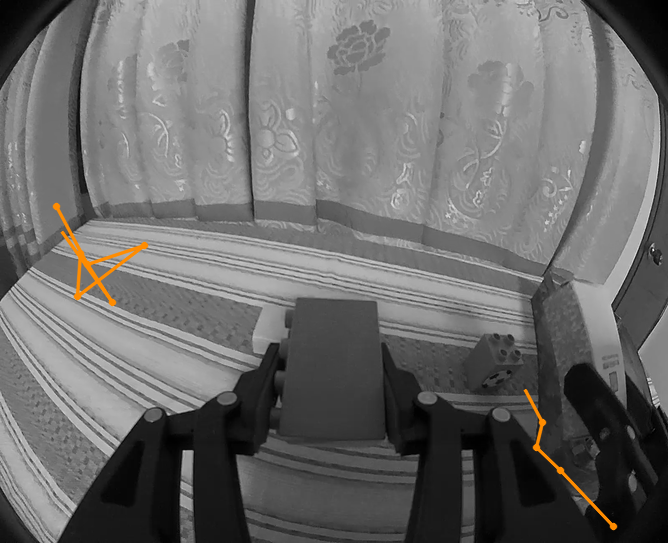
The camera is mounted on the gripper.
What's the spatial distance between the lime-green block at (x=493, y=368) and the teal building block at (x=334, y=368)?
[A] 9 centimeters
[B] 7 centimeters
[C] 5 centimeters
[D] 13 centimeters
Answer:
[D] 13 centimeters
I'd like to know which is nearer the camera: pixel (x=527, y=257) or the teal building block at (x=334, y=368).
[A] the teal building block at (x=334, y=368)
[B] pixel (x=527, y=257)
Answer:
[A] the teal building block at (x=334, y=368)
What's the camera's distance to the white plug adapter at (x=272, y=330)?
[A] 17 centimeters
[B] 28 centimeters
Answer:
[A] 17 centimeters
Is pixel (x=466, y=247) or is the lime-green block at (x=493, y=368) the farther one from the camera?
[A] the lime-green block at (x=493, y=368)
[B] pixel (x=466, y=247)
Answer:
[B] pixel (x=466, y=247)
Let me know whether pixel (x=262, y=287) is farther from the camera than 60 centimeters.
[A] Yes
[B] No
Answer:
[B] No
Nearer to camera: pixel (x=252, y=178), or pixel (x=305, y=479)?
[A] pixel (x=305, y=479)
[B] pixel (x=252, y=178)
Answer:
[A] pixel (x=305, y=479)
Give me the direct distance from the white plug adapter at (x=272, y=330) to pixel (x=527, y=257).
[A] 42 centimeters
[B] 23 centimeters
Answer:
[A] 42 centimeters
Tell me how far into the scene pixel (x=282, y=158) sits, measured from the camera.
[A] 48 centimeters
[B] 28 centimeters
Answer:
[B] 28 centimeters
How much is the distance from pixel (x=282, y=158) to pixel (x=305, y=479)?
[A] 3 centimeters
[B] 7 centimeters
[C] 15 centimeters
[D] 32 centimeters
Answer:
[D] 32 centimeters
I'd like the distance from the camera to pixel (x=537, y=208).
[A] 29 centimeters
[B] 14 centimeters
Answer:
[A] 29 centimeters
